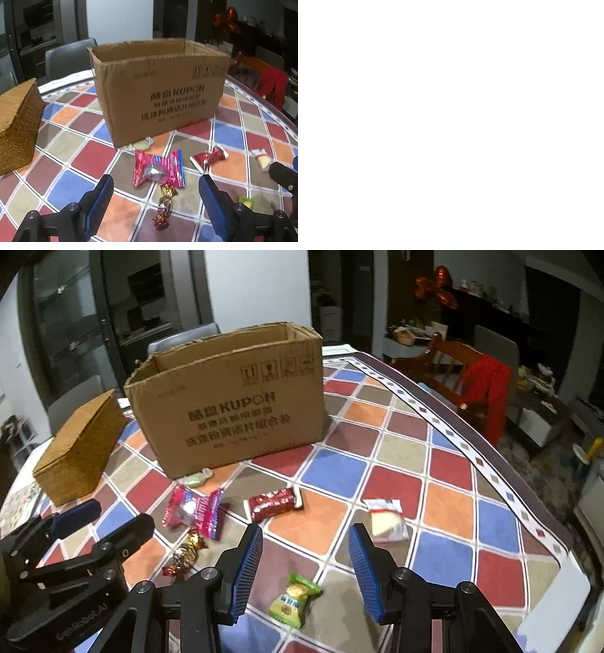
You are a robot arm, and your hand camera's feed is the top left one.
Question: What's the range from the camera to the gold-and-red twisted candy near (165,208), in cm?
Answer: 16

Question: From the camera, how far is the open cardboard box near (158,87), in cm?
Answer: 22

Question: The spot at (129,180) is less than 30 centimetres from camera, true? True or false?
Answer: True.

